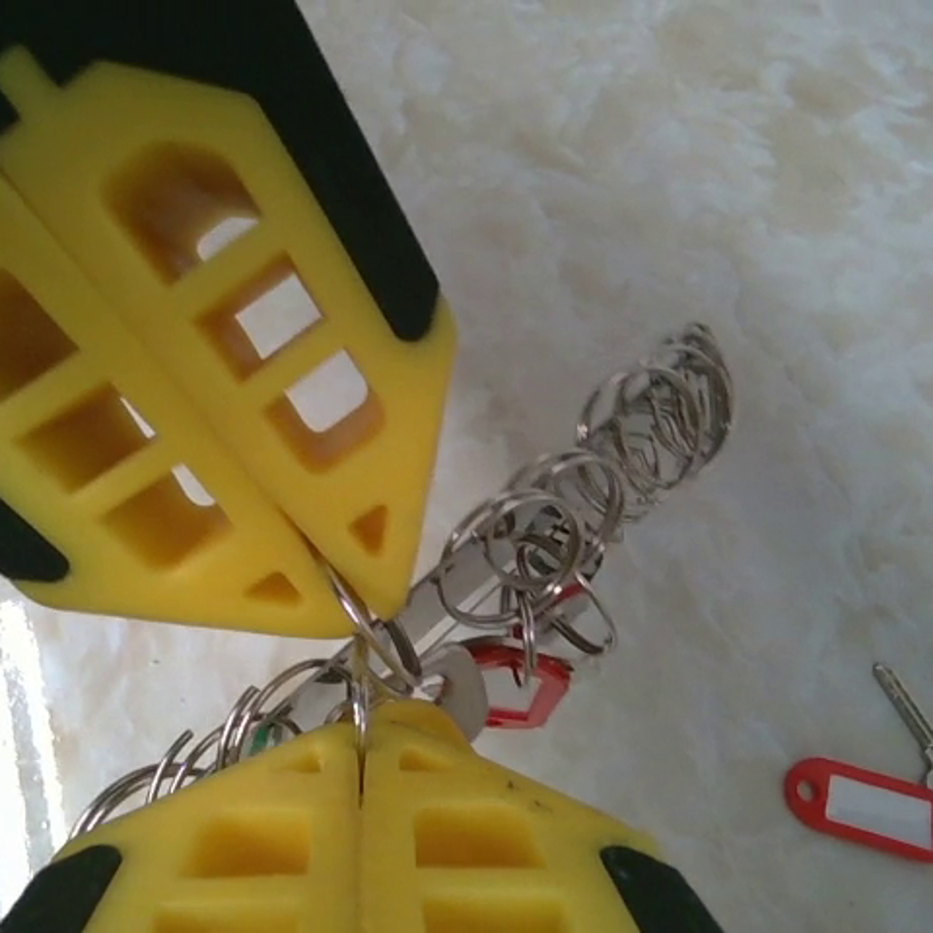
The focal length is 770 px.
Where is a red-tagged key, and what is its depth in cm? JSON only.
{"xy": [846, 801], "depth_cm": 23.4}
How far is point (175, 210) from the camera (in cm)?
7.0
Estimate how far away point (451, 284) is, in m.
0.34
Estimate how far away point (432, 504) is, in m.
0.29
